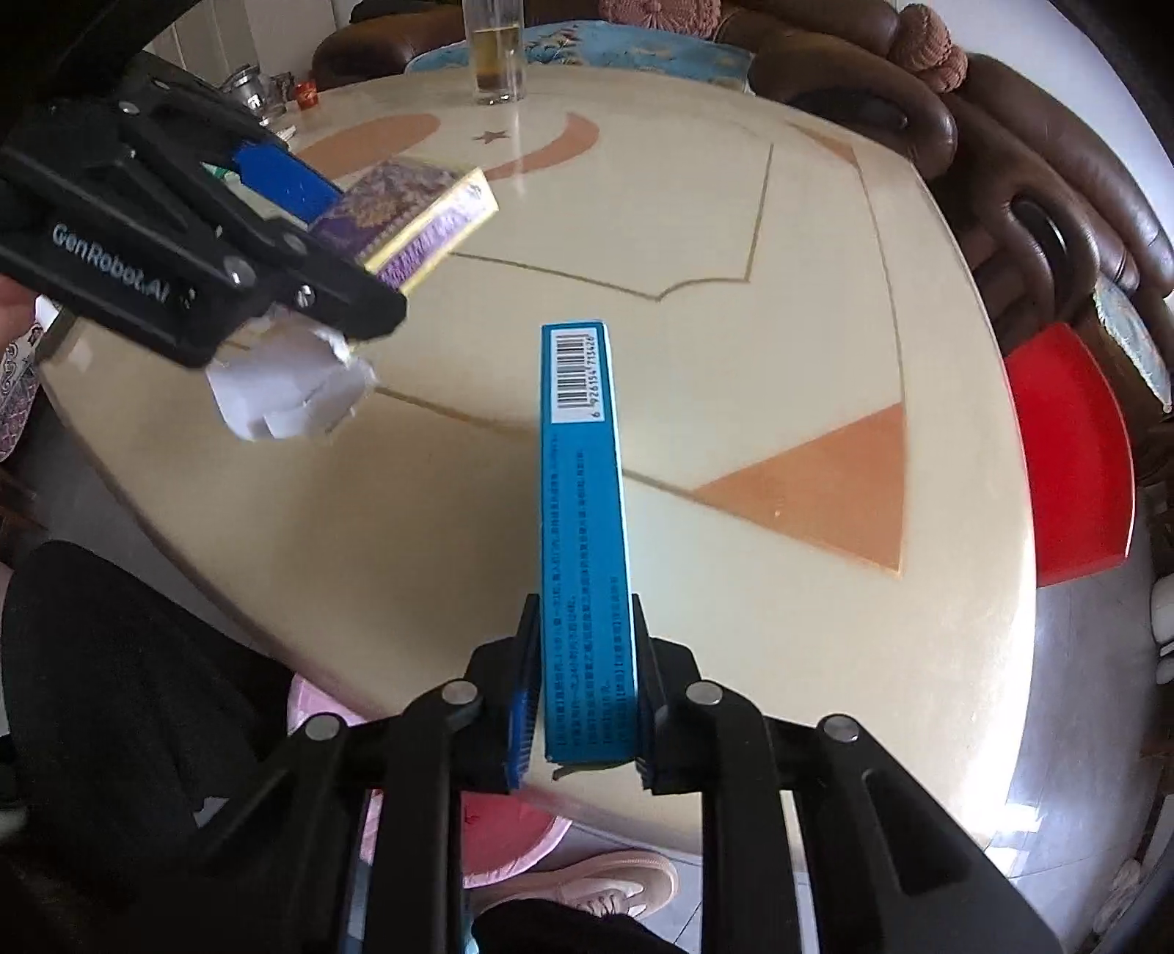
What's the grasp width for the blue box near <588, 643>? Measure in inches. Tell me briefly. Maybe 0.7 in.
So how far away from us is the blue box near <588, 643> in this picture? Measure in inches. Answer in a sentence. Its depth is about 3.3 in.
